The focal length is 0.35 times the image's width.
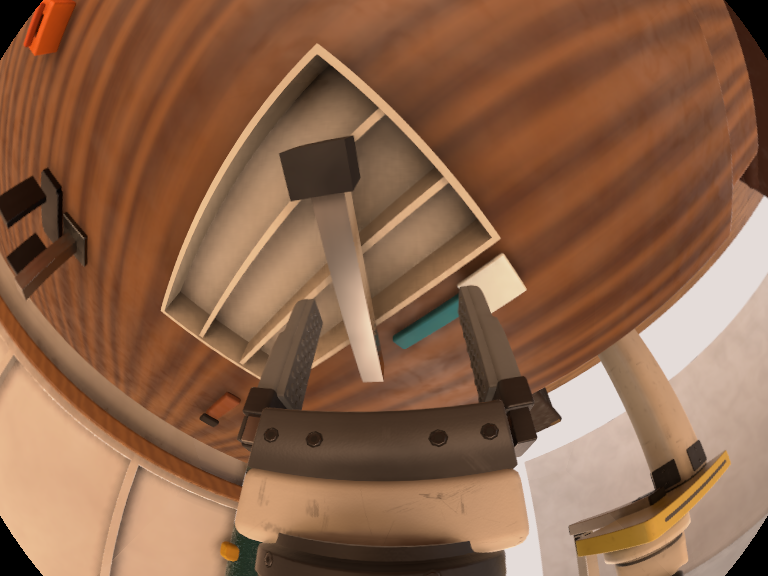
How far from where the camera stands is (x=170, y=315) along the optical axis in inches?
7.43

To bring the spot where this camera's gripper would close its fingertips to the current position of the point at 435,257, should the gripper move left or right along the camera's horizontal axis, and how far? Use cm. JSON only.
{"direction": "right", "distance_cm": 3.2}

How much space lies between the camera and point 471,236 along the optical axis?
15.8 centimetres

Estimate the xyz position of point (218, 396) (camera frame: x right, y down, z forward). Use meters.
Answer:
(-0.258, 0.169, 0.341)

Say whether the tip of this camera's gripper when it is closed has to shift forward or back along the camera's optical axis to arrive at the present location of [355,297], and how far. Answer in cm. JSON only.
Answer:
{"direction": "forward", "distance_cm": 2.0}

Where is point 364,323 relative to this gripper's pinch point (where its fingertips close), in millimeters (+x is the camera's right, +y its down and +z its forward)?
(-13, 13, 31)

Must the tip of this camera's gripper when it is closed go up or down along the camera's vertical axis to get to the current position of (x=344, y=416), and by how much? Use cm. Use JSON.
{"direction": "down", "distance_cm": 2.6}

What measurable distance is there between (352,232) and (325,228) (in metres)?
0.013

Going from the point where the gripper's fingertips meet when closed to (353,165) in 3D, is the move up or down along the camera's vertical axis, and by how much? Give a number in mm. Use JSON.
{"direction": "up", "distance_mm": 62}

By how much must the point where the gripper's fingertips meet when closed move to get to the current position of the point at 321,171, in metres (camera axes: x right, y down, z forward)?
(-0.027, -0.056, -0.030)

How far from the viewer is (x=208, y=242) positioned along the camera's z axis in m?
0.178

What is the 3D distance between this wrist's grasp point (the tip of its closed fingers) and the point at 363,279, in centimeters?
2.6

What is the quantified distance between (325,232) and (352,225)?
0.014m

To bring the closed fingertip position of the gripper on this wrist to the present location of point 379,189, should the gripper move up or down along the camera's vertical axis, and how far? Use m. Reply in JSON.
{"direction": "up", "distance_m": 0.068}

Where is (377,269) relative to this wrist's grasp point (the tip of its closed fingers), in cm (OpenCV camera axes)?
(-0.6, -2.2, 6.1)

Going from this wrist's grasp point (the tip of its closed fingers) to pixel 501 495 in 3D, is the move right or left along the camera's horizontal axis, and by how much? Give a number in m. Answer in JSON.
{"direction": "right", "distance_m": 0.024}

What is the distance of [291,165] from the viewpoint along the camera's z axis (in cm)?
9.8

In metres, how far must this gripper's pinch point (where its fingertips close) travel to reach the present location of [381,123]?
0.101

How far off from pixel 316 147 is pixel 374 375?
157 millimetres

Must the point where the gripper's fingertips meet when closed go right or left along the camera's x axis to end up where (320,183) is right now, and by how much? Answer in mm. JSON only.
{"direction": "left", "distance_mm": 28}
